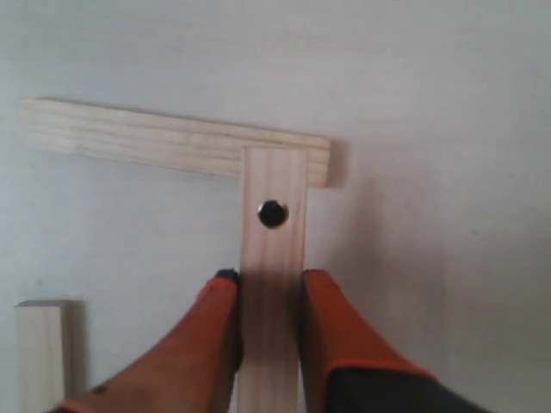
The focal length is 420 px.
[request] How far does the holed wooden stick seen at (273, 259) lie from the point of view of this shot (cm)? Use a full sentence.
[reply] The distance from the camera to the holed wooden stick seen at (273, 259) is 10.4 centimetres.
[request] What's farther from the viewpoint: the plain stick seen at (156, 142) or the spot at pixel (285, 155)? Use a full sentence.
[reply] Between the plain stick seen at (156, 142) and the spot at pixel (285, 155), the greater distance from the camera belongs to the plain stick seen at (156, 142).
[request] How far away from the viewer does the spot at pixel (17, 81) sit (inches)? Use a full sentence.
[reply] The depth of the spot at pixel (17, 81) is 6.1 inches.
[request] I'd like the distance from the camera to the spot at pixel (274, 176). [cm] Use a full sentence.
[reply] From where the picture was taken, the spot at pixel (274, 176) is about 10.2 centimetres away.
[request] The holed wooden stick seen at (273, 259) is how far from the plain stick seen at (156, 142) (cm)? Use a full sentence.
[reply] The straight-line distance between the plain stick seen at (156, 142) and the holed wooden stick seen at (273, 259) is 7.0 centimetres.
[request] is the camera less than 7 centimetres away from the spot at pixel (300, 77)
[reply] No
